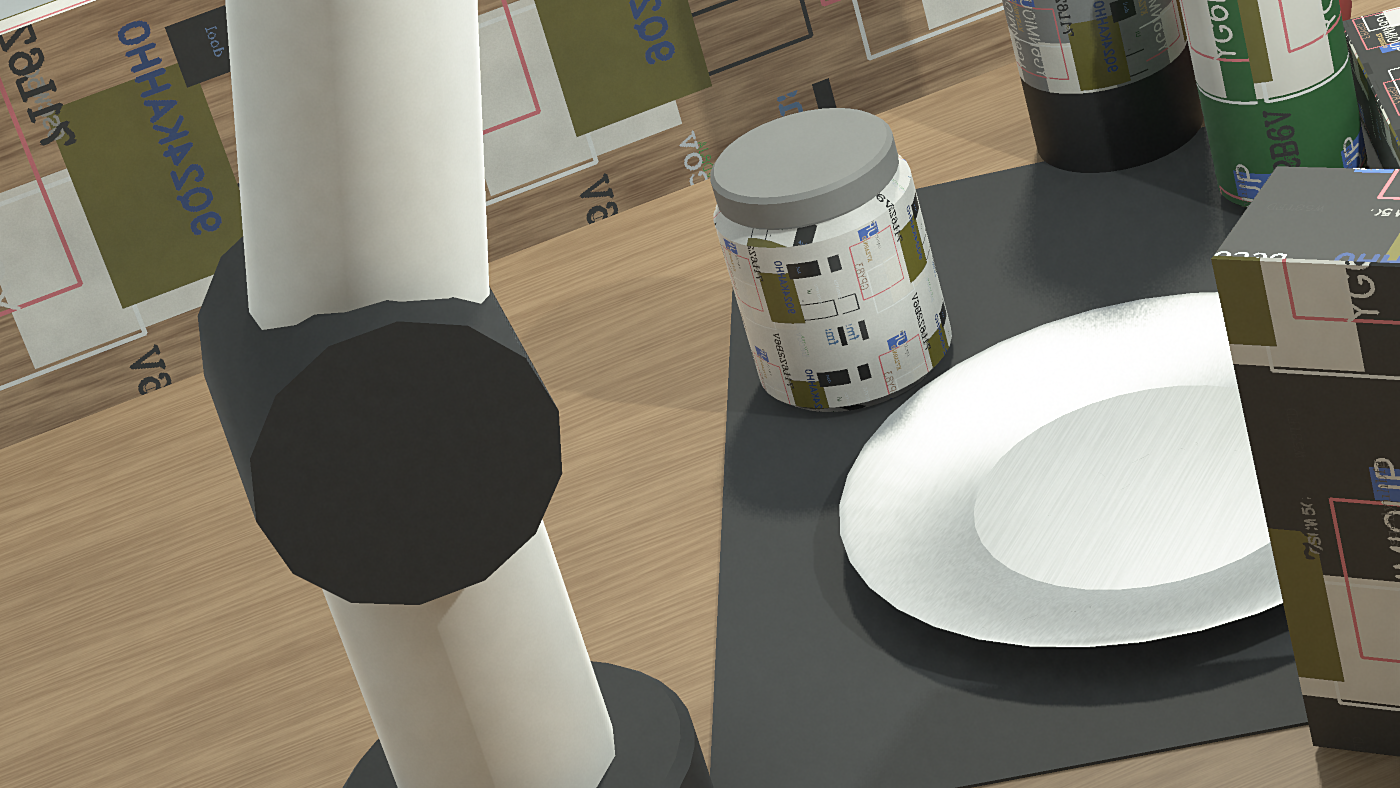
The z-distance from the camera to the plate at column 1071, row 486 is 129 centimetres.
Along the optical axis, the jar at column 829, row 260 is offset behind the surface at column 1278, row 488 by 27 centimetres.
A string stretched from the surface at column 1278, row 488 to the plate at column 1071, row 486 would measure 22 centimetres.
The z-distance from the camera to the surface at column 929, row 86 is 180 centimetres.
